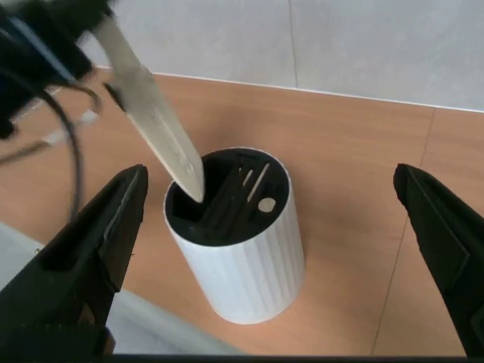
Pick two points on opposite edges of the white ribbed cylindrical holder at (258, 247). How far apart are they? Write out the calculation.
Real size ≈ 13.4 cm
Edge pixels: (197, 280), (297, 227)
Apparent size = √((297 − 197)² + (280 − 227)²) = 113 px
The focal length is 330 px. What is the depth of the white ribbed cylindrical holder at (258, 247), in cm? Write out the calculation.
Distance = focal length × real size ÷ apparent size = 330 × 13.4 ÷ 113 = 39.1 cm
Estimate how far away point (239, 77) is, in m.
0.907
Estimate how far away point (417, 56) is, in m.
0.661
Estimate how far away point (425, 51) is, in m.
0.648
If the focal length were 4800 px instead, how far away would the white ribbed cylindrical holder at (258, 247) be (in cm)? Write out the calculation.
Distance = focal length × real size ÷ apparent size = 4800 × 13.4 ÷ 113 = 569.2 cm
